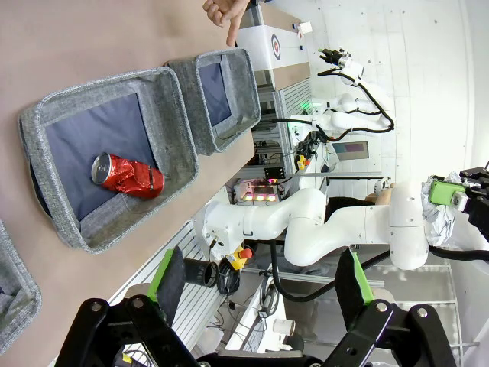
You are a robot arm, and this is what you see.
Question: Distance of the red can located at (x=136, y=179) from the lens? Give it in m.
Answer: 0.470

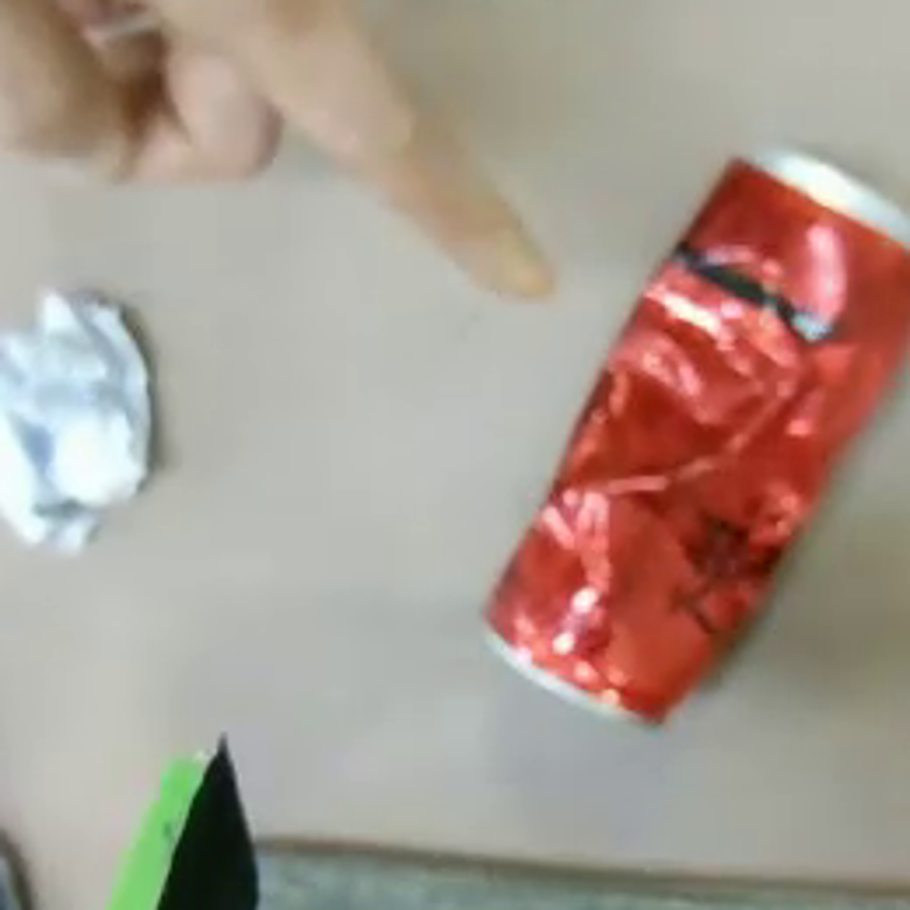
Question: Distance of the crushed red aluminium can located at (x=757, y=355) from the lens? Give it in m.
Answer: 0.264

